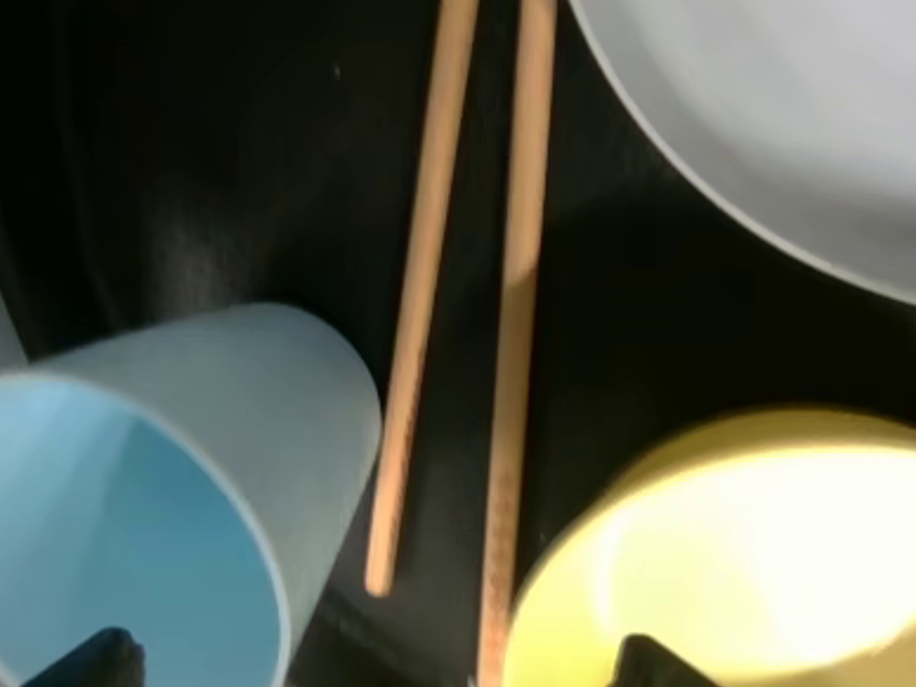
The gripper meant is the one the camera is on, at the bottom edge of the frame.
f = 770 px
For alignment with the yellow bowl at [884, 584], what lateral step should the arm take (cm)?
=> 11.6 cm right
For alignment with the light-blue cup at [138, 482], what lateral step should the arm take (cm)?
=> 5.1 cm left
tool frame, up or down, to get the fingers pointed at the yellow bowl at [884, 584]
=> down
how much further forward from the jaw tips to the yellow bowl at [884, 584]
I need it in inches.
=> 2.7 in
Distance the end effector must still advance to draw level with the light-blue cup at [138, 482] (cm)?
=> 7.2 cm
